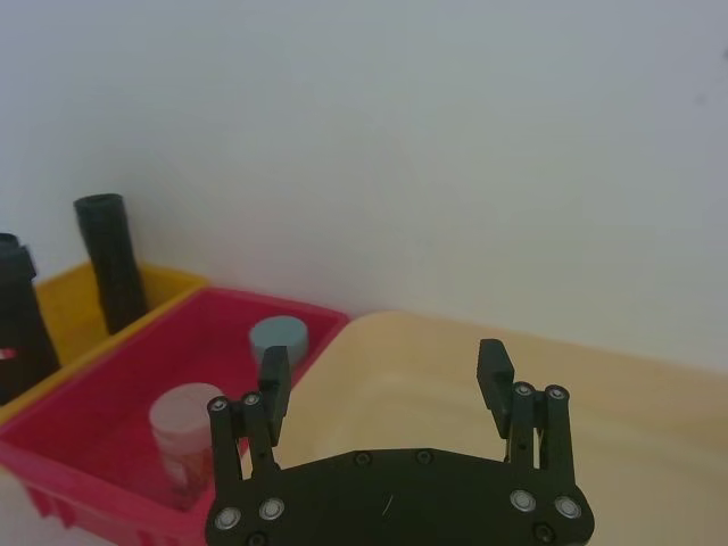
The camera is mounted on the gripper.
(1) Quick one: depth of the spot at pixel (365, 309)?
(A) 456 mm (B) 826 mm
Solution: (A)
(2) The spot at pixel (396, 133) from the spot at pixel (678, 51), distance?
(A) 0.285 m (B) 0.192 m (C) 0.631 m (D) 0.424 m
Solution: (B)
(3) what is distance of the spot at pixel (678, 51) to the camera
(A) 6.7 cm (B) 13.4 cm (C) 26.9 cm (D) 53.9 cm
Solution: (C)
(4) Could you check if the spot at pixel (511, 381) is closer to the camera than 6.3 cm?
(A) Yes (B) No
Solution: (B)
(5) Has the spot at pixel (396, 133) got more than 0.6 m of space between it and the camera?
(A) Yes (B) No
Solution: (B)
